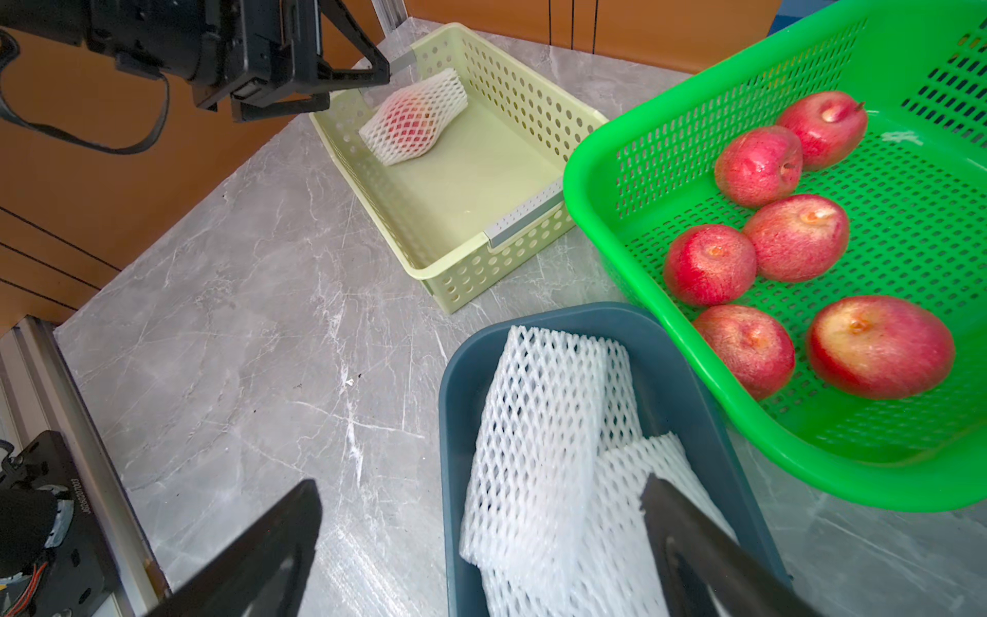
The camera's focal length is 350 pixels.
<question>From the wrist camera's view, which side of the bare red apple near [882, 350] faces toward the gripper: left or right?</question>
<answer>left</answer>
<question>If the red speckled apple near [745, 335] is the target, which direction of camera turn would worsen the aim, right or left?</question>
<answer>left</answer>
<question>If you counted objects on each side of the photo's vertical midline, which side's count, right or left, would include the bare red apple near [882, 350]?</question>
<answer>right</answer>
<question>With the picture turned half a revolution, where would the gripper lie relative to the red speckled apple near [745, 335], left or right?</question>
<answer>right</answer>
